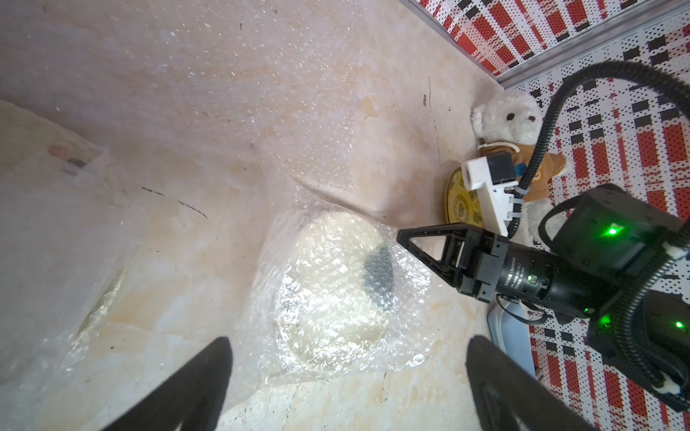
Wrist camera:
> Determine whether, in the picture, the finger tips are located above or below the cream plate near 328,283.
In the picture, the finger tips are below the cream plate near 328,283.
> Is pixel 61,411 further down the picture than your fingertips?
Yes.
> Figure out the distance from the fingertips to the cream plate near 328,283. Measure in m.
Right now, the cream plate near 328,283 is 0.172 metres from the gripper tips.
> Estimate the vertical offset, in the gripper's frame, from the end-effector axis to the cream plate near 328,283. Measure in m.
The TCP, moving up or down in the tool frame to center on the cream plate near 328,283, needs to go 0.095 metres down.
